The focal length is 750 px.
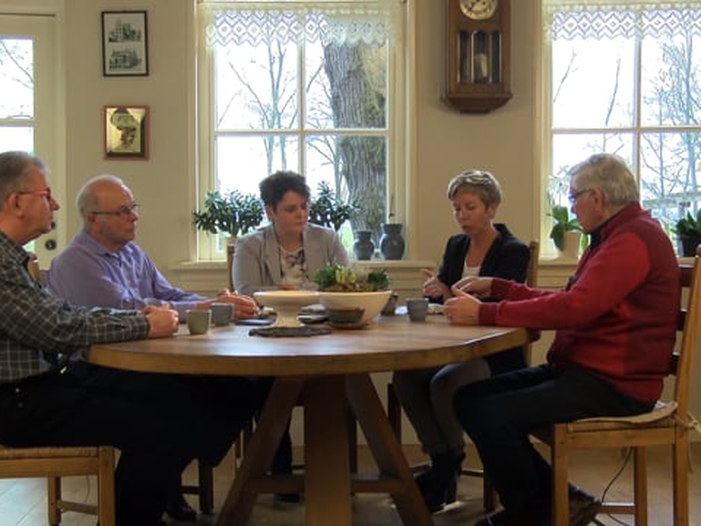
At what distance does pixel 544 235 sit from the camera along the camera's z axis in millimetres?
3593

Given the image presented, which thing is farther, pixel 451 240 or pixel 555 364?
pixel 451 240

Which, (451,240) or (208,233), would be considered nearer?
(451,240)

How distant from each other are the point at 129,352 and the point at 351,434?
1450 millimetres

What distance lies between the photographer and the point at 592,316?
6.02ft

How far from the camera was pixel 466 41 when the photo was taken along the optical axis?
3.30 m

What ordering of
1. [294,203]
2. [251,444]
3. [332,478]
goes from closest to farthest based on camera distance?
[332,478] < [251,444] < [294,203]

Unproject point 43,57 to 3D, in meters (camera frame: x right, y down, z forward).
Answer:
(-1.43, -0.95, 3.44)

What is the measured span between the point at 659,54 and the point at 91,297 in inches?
114

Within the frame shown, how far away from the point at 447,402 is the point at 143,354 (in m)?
1.22

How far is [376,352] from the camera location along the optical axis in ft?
4.76

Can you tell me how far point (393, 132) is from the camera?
3.53m

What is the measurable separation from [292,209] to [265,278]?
27 cm

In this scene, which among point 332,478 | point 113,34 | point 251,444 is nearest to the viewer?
point 332,478

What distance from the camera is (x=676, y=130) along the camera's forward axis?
3641mm

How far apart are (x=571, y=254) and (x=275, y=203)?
1.49 metres

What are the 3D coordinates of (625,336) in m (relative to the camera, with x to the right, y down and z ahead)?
(0.68, 0.18, 1.88)

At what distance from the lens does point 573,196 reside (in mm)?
2046

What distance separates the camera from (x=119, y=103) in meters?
3.31

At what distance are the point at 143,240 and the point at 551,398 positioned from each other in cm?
208

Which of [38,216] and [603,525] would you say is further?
[603,525]

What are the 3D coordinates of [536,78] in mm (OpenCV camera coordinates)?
(840, -835, 3434)

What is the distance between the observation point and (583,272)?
194 cm
